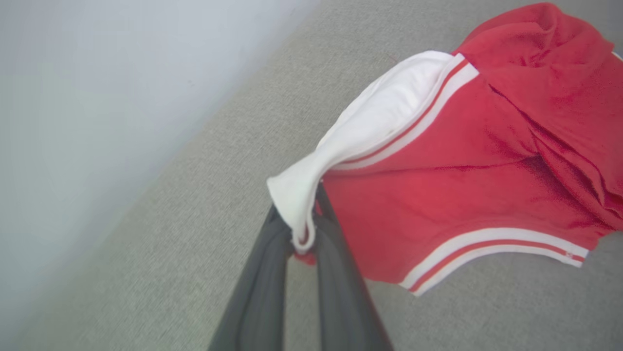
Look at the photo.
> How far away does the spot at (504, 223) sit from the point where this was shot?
16.7 cm
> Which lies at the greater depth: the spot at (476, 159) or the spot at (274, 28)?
the spot at (274, 28)
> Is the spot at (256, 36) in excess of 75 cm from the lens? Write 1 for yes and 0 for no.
0
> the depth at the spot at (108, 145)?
36.5 cm
